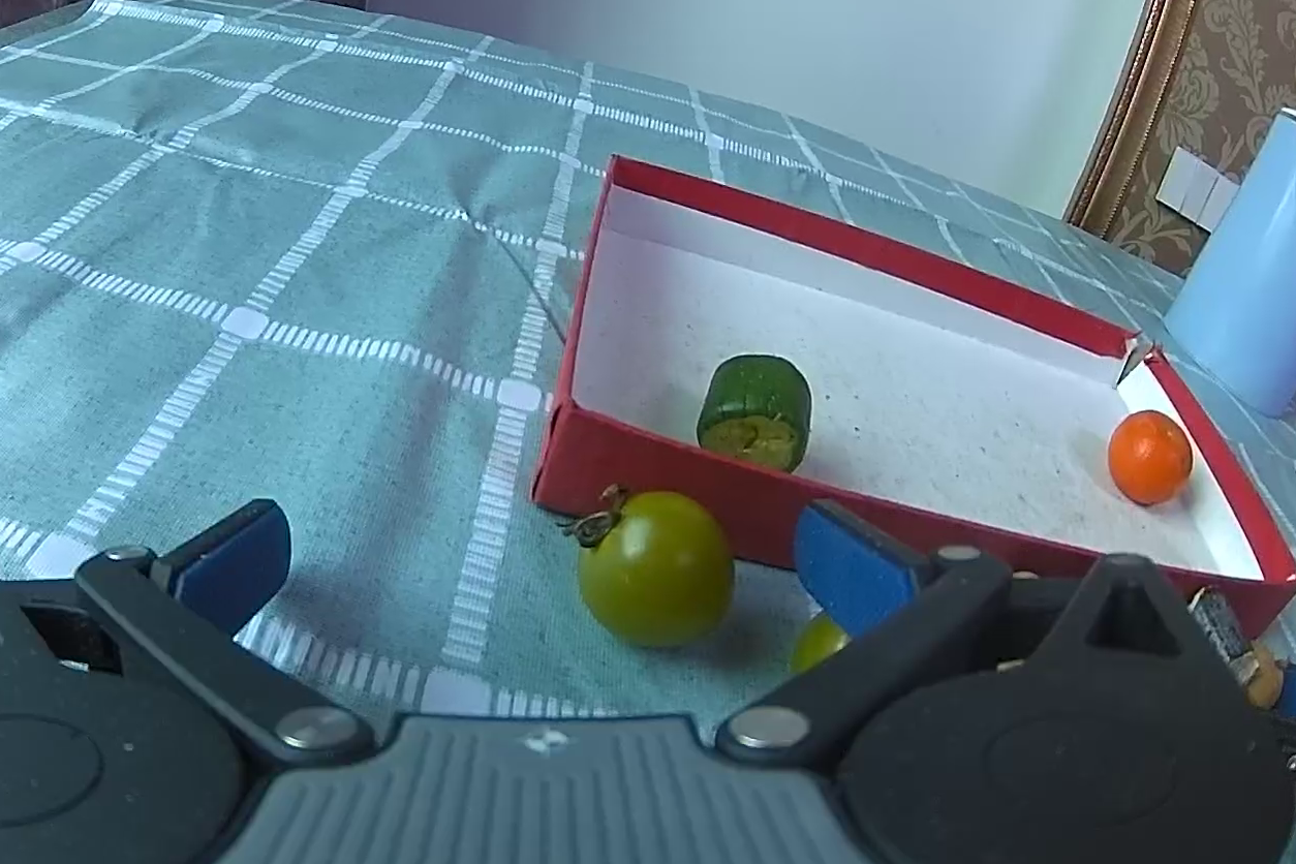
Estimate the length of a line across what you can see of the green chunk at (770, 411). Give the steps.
Actual size ≈ 3.1 cm
Endpoints: (707, 394), (809, 422)
Size in pixels = √((809 − 707)² + (422 − 394)²) = 106 px
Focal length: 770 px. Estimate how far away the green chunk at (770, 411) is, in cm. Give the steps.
Depth = focal length × actual size ÷ size in pixels = 770 × 3.1 ÷ 106 = 22.5 cm
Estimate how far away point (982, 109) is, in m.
1.010
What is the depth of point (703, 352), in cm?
27.4
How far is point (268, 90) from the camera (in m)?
0.401
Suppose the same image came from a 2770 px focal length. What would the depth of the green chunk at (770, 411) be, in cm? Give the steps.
Depth = focal length × actual size ÷ size in pixels = 2770 × 3.1 ÷ 106 = 81.0 cm
